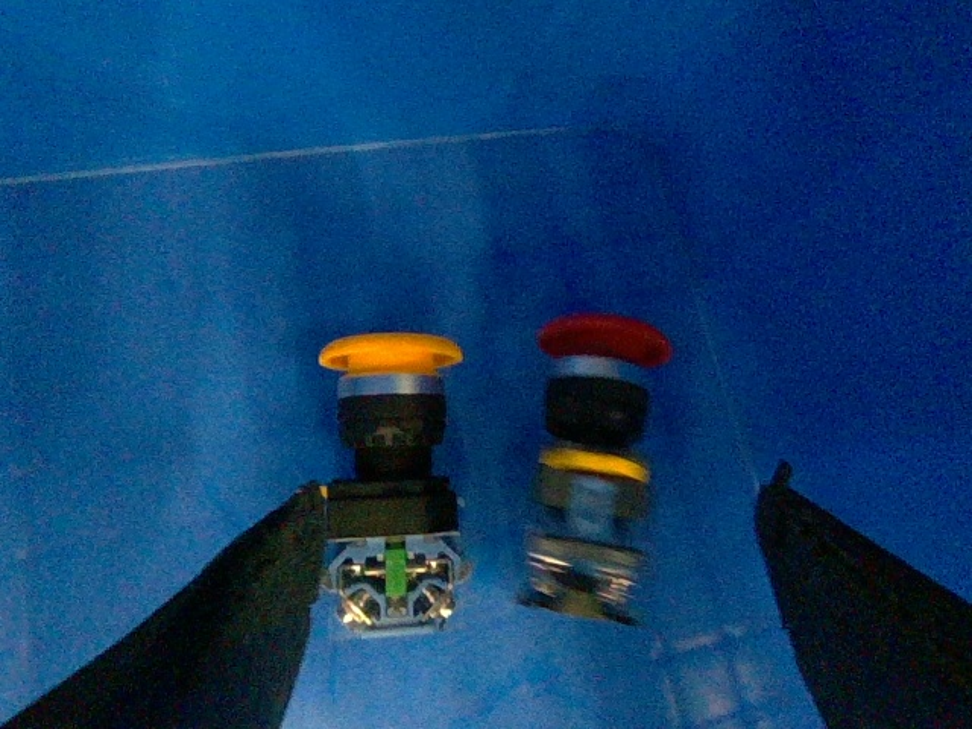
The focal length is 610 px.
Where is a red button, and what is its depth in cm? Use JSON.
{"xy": [603, 342], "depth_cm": 17.4}
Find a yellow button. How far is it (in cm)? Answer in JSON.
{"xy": [389, 354], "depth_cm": 16.4}
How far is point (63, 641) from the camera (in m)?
0.16
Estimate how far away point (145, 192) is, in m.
0.20
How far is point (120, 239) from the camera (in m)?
0.20
